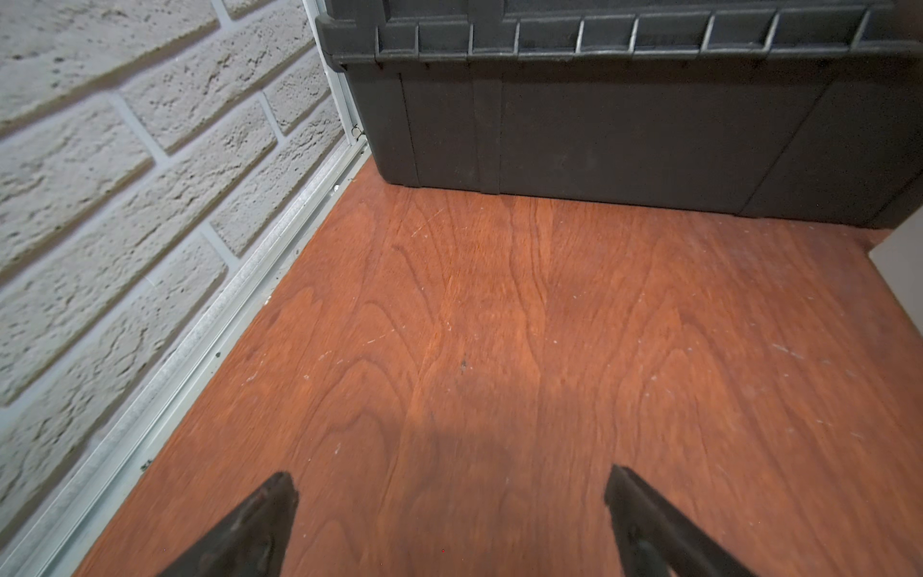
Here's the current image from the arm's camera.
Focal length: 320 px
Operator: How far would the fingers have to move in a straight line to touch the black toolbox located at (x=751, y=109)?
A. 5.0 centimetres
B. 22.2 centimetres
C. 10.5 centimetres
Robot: B
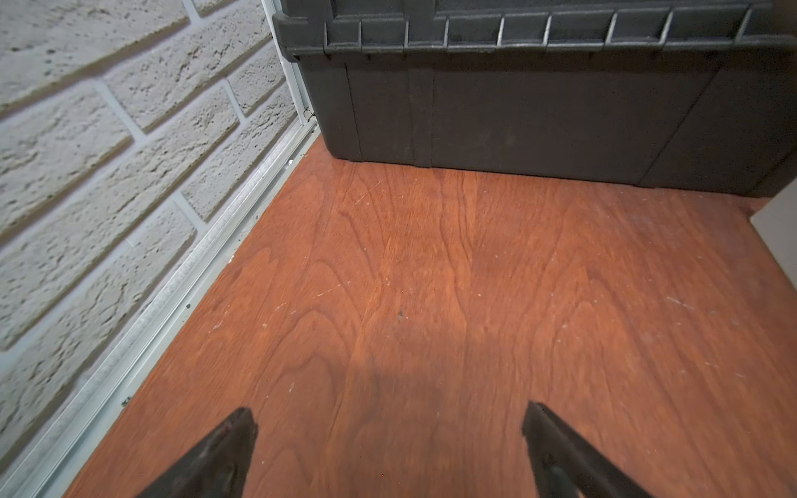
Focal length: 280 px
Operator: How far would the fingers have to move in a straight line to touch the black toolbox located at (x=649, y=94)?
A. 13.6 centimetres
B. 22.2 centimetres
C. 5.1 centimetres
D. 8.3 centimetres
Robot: B
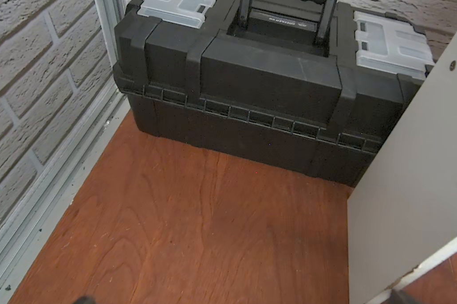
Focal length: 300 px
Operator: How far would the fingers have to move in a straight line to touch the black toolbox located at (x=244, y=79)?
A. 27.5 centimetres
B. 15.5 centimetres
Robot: A
